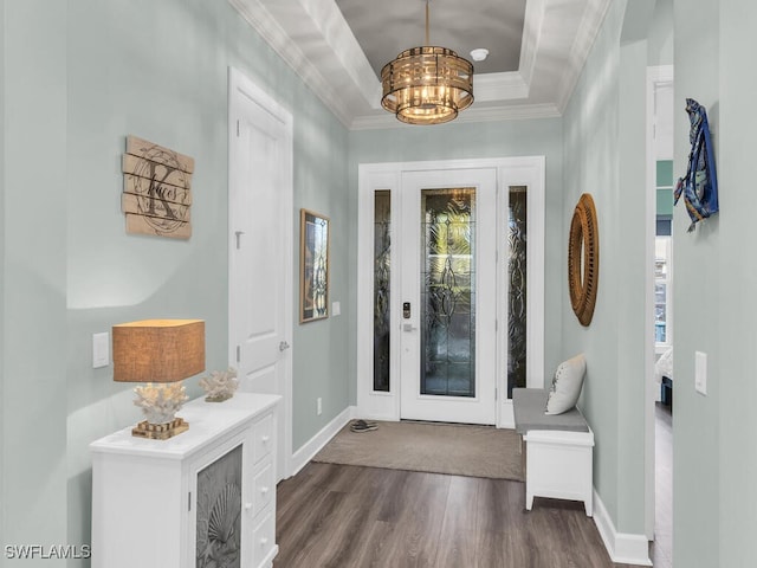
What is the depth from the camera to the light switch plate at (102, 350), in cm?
176.4
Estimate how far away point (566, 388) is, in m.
3.160
